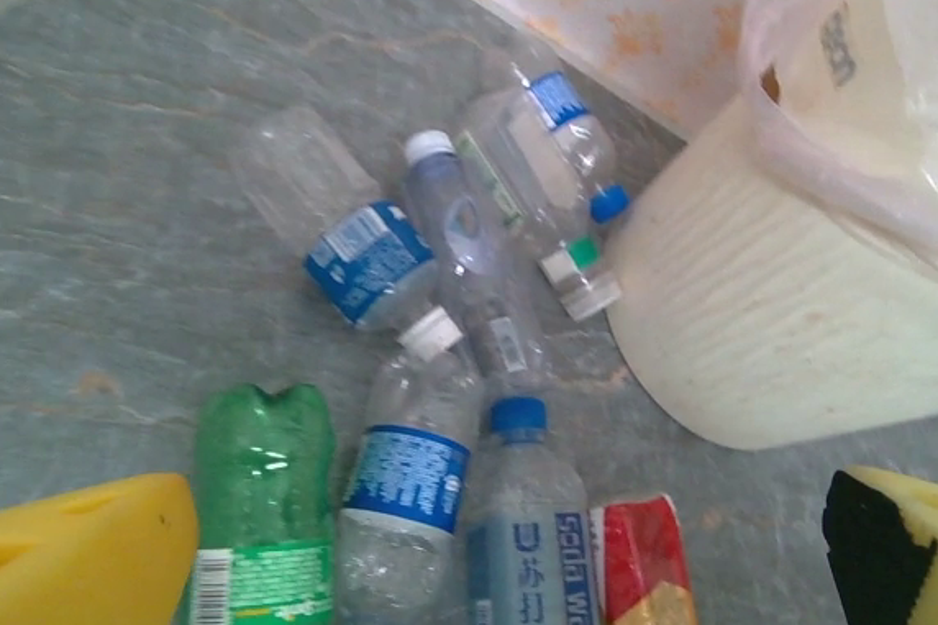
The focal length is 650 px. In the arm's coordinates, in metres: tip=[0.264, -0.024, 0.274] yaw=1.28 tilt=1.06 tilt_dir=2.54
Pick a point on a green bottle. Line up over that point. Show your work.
Green bottle: pixel (259, 599)
Spot straight below the gripper: (258, 589)
Offset right in the image ~ 0.001 m
Offset up in the image ~ -0.004 m
Image right, in the arm's axes = (cos(yaw), sin(yaw)) = (cos(1.28), sin(1.28)) = (0.287, 0.958)
Image up, in the arm's axes = (-sin(yaw), cos(yaw)) = (-0.958, 0.287)
Move = offset right * image right + offset up * image up = 0.001 * (0.287, 0.958) + (-0.004) * (-0.958, 0.287) = (0.004, 0.000) m
New position = tip + move = (0.264, -0.024) + (0.004, 0.000) = (0.268, -0.024) m
Length of the move = sqrt(0.004**2 + 0.000**2) = 0.004 m
Lined up to begin with (within 0.02 m)? 0.004 < 0.02, so yes
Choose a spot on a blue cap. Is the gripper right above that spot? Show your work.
Blue cap: pixel (517, 412)
Spot straight below the gripper: (258, 589)
Offset right in the image ~ 0.125 m
Offset up in the image ~ 0.094 m
Image right, in the arm's axes = (cos(yaw), sin(yaw)) = (cos(1.28), sin(1.28)) = (0.287, 0.958)
Image up, in the arm's axes = (-sin(yaw), cos(yaw)) = (-0.958, 0.287)
Move = offset right * image right + offset up * image up = 0.125 * (0.287, 0.958) + 0.094 * (-0.958, 0.287) = (-0.054, 0.147) m
New position = tip + move = (0.264, -0.024) + (-0.054, 0.147) = (0.210, 0.123) m
Length of the move = sqrt((-0.054)**2 + 0.147**2) = 0.157 m
Lined up (within 0.02 m)? 0.157 >= 0.02, so no
